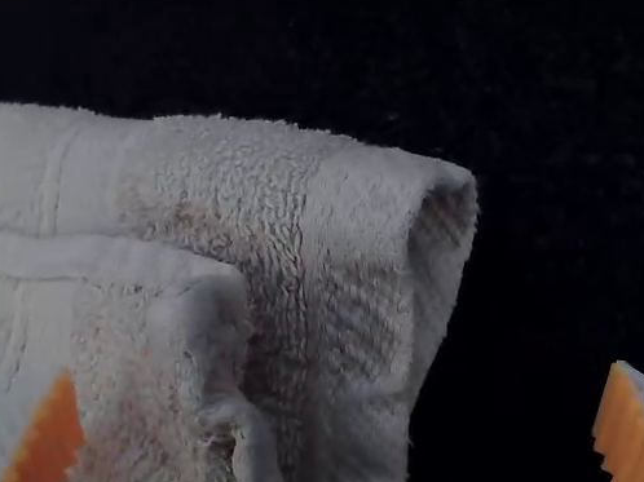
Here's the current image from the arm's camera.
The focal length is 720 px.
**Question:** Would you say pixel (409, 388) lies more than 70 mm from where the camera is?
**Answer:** Yes.

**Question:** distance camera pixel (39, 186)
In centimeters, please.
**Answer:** 14.6

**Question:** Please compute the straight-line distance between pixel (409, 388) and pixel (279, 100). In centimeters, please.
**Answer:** 7.8

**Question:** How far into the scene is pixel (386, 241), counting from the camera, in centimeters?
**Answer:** 10.6

